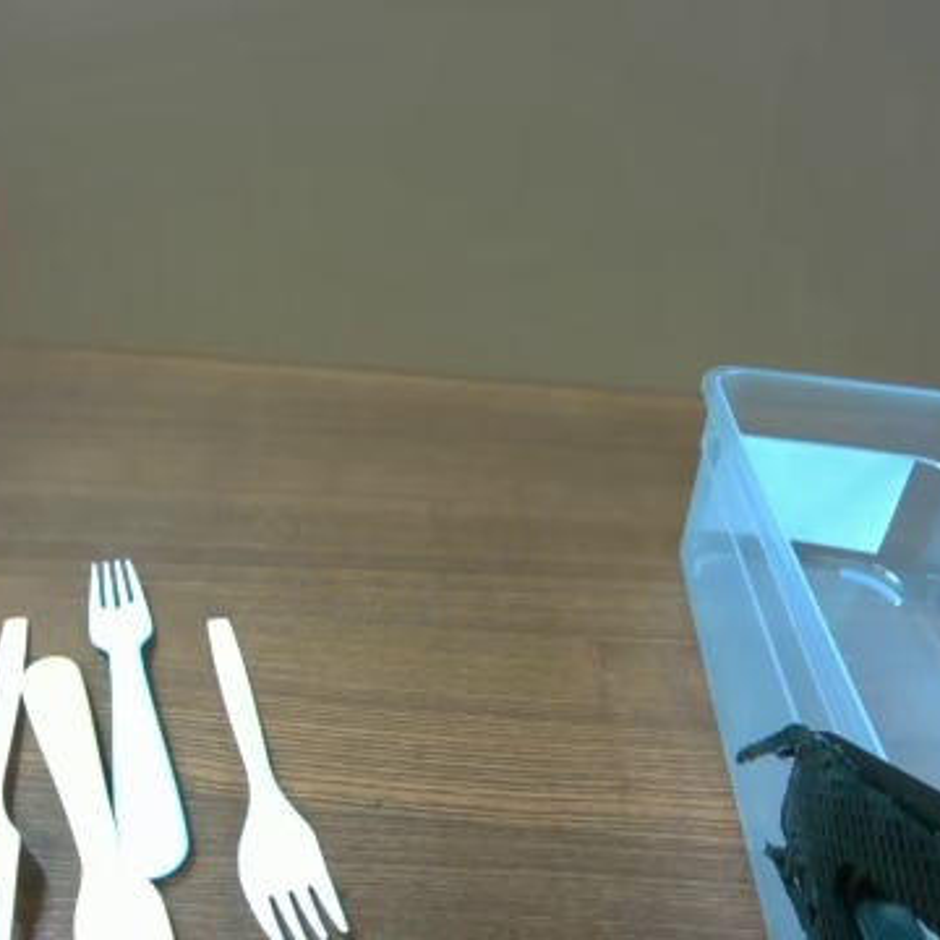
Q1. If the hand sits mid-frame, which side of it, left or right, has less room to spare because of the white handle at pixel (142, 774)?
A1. left

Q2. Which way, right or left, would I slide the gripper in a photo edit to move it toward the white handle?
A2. left

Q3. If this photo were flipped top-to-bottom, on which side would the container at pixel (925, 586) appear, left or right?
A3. right

